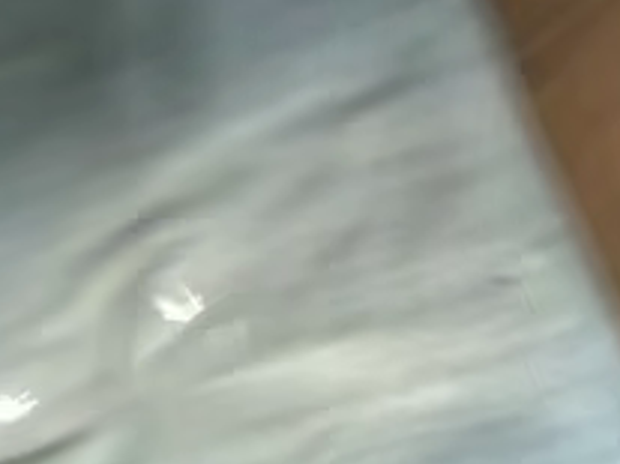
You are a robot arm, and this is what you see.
pixel (166, 205) further than 0.5 m from cam
(a) Yes
(b) No
b

Depth reading at pixel (178, 151)?
(a) 0.594 m
(b) 0.407 m
(c) 0.279 m
c

How far does the camera sit from pixel (435, 142)?
(a) 0.267 m
(b) 0.170 m
(c) 0.419 m
a

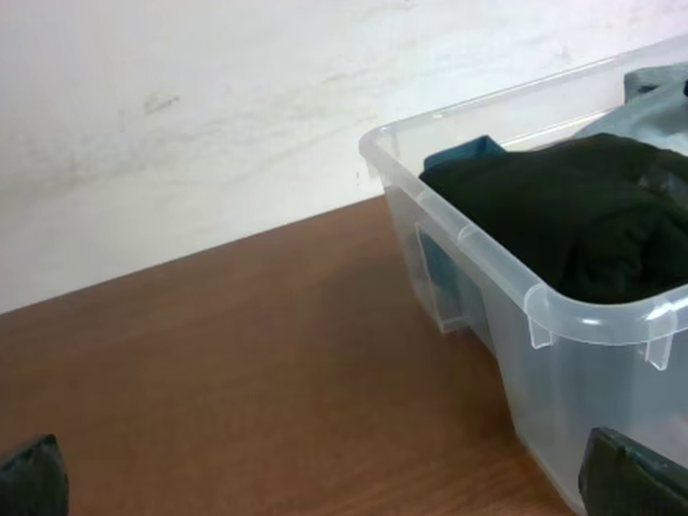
pixel (149, 169) further than 0.8 m from cam
(a) No
(b) Yes
a

Depth reading at pixel (439, 176)?
(a) 0.353 m
(b) 0.641 m
a

How far does the camera sit from pixel (253, 480)?
(a) 0.570 m
(b) 0.314 m
b

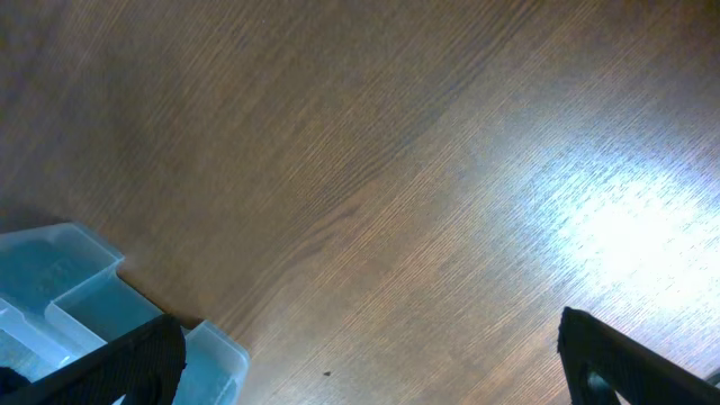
pixel (605, 369) further than 0.06 m from cam
(a) Yes
(b) No
a

Depth reading at pixel (88, 216)?
(a) 1.127 m
(b) 0.362 m
(c) 0.639 m
b

How far does the camera sit from pixel (134, 188)?
(a) 0.189 m
(b) 0.355 m
(c) 0.666 m
b

